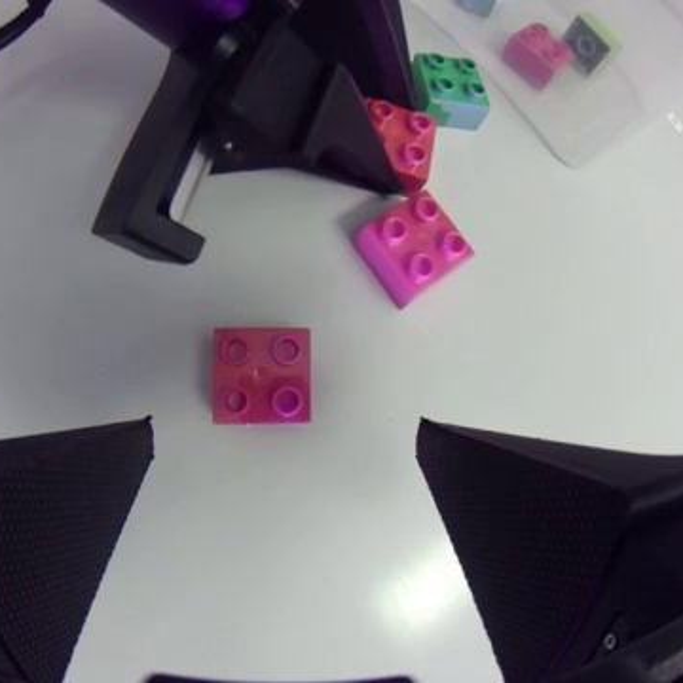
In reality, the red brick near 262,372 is 0.032 m wide.
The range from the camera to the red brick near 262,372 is 0.137 m.
